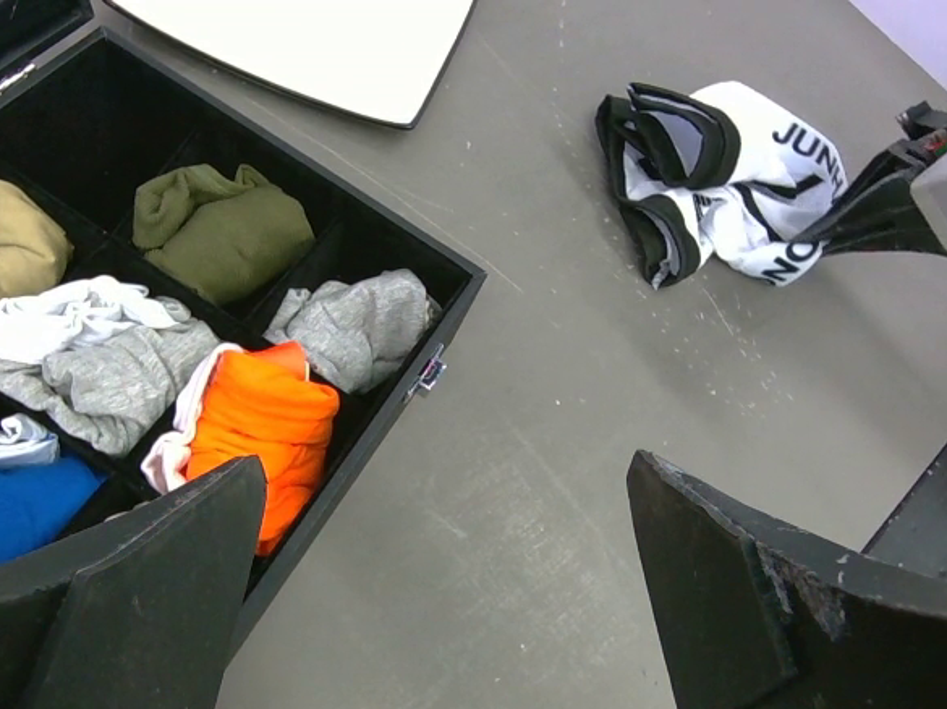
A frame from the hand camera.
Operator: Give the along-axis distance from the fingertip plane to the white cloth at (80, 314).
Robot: about 12.4 centimeters
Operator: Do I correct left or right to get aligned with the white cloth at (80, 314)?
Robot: left
